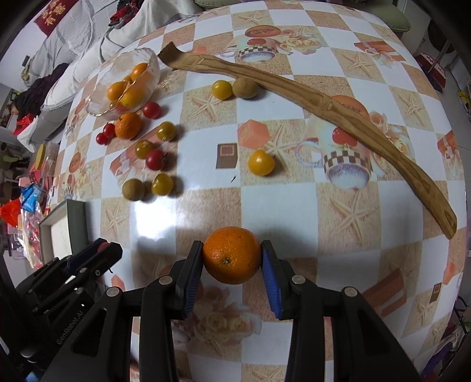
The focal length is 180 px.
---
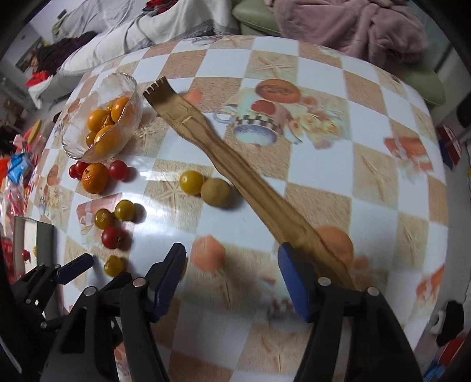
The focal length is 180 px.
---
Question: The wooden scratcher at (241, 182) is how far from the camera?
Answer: 14.9 cm

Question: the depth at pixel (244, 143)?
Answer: 16.6 cm

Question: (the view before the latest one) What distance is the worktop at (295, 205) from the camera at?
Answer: 14.7 cm

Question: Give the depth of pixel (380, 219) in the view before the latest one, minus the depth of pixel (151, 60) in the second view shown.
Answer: -9.3 cm

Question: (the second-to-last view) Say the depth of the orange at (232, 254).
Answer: 9.8 cm

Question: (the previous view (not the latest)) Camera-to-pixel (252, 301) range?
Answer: 14.6 cm

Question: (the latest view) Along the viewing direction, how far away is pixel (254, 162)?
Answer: 16.1 cm

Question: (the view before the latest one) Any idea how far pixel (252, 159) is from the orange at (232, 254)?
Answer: 8.1 cm

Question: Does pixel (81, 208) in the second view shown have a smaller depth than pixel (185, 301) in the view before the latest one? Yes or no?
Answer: No

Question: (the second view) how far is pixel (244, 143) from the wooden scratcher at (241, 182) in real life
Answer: 4.3 cm

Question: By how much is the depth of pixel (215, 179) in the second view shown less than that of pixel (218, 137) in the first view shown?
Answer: 3.0 cm

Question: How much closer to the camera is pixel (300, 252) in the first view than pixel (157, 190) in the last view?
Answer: 2.6 cm

